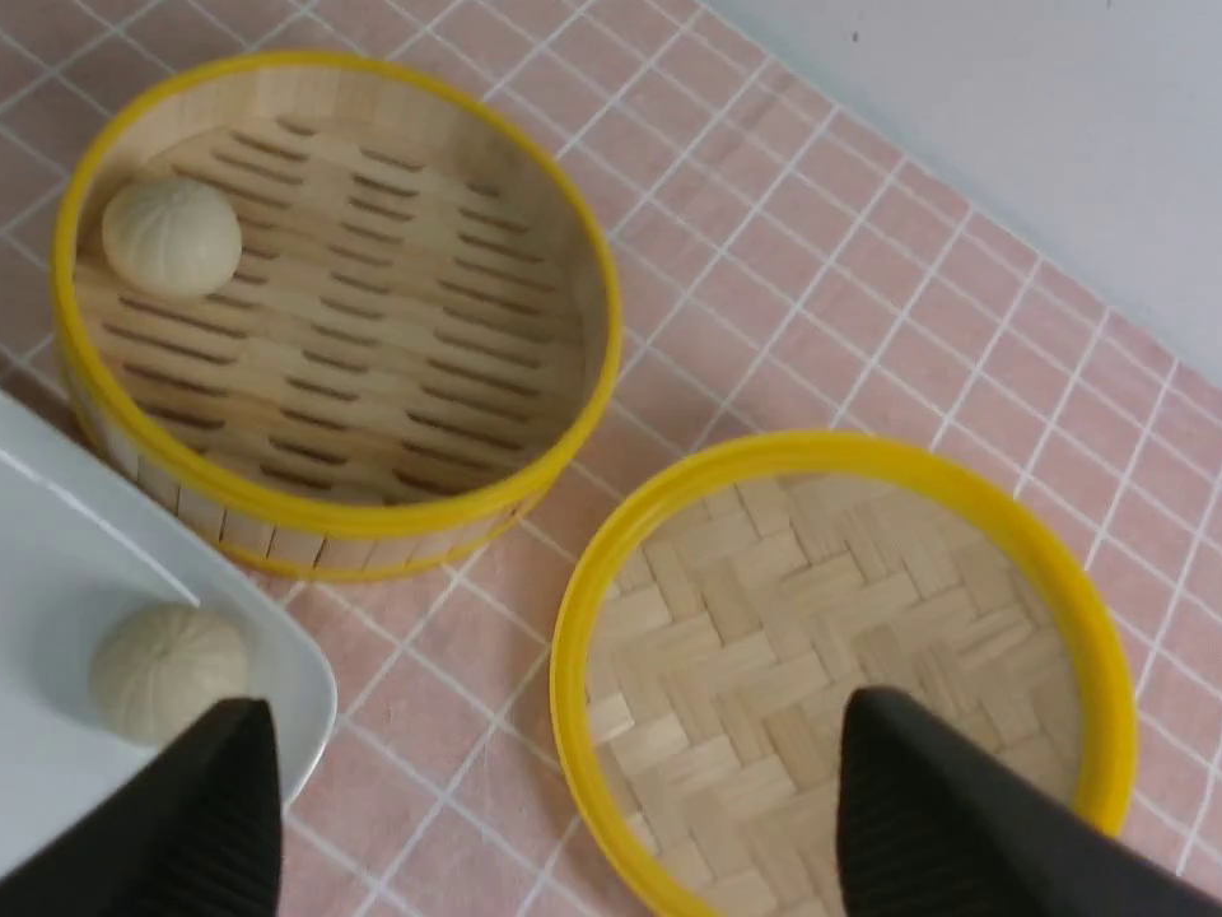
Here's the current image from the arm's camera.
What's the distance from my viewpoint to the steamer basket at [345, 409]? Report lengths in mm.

around 474 mm

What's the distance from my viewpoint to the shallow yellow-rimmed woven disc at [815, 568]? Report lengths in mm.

around 494 mm

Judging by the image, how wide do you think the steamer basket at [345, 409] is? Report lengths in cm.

around 22.1 cm

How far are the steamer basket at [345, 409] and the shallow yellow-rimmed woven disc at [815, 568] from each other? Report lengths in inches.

around 8.3 in

